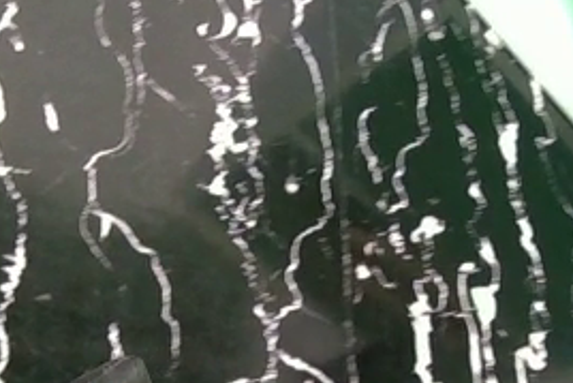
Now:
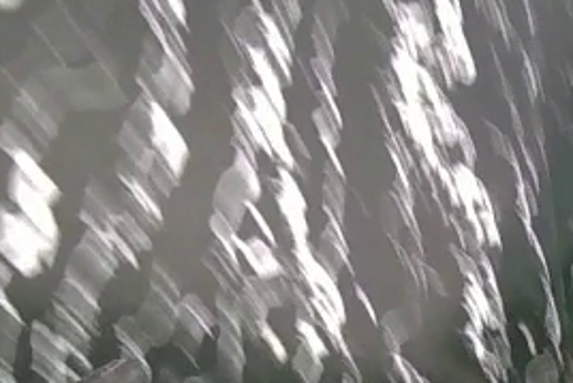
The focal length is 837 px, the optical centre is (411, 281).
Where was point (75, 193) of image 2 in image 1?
out of view
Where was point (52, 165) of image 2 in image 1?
out of view
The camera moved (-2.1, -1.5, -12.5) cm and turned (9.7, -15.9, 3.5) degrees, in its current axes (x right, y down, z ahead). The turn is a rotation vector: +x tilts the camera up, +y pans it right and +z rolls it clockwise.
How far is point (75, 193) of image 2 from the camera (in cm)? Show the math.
Match in image 1: out of view, so can't triangulate
Depth ≈ 39.5 cm
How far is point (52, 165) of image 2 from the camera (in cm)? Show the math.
Match in image 1: out of view, so can't triangulate
Depth ≈ 39.6 cm
